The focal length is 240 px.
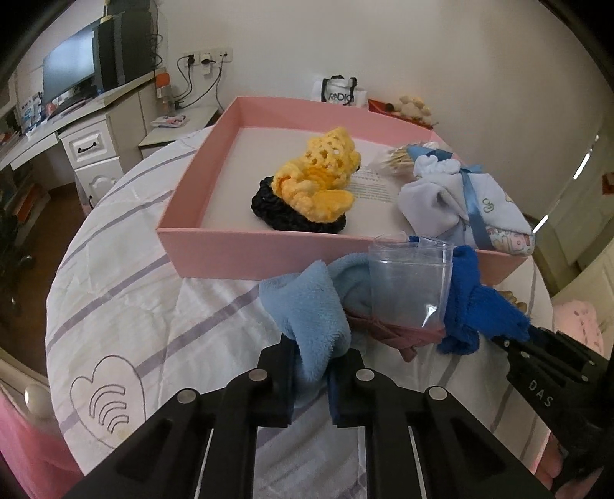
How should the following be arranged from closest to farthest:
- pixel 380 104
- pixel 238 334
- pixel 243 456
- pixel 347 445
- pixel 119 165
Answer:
pixel 243 456
pixel 347 445
pixel 238 334
pixel 119 165
pixel 380 104

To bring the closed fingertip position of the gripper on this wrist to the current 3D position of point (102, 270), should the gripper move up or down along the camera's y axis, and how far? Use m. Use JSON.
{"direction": "up", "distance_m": 0.035}

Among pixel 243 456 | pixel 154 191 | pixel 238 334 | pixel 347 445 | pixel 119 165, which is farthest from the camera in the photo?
pixel 119 165

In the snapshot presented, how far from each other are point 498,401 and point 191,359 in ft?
0.68

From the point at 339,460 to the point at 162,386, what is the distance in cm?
9.8

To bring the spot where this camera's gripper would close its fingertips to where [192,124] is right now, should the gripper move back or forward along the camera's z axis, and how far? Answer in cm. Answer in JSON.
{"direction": "forward", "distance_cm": 82.2}

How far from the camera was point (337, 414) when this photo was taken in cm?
6.8

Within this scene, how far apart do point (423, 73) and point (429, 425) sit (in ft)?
5.58

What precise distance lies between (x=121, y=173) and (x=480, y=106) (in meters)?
2.24

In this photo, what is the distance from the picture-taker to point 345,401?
0.234 ft

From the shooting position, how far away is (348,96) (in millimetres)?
1056

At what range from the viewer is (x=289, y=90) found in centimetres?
114.0

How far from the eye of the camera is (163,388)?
0.10 meters

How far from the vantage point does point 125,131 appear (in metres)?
0.73

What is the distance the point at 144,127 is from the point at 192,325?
1.34 m

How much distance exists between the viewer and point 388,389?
7.0 cm

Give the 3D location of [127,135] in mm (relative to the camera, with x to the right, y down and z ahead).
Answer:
(-851, -629, 767)

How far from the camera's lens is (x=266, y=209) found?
0.594 feet

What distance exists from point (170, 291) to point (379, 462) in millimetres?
142

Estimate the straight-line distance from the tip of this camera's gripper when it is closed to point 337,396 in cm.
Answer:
5.8

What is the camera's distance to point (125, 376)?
0.10 metres

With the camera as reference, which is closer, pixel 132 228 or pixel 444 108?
pixel 132 228

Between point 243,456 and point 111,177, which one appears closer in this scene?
point 243,456

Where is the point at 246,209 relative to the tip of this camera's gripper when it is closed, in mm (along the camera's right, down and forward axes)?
(-51, -84, 58)

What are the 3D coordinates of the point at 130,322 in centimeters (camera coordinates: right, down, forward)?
(-10.8, 3.1, 11.5)

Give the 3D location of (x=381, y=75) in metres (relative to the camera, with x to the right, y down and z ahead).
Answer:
(0.414, -1.149, 1.064)

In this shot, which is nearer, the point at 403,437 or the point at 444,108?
the point at 403,437
